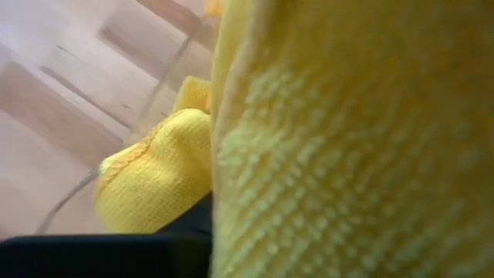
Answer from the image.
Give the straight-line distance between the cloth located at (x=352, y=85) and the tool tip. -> 6.4 cm
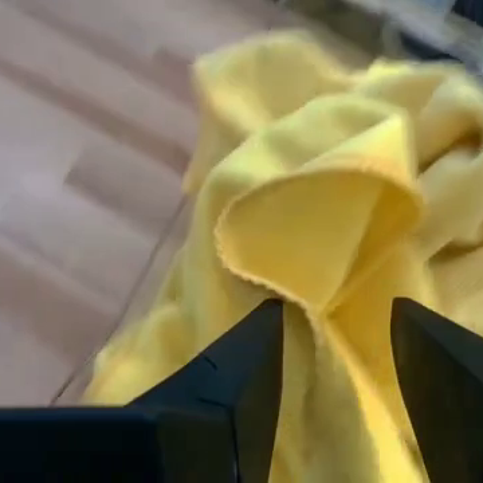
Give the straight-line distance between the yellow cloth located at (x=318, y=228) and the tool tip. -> 3.9 cm
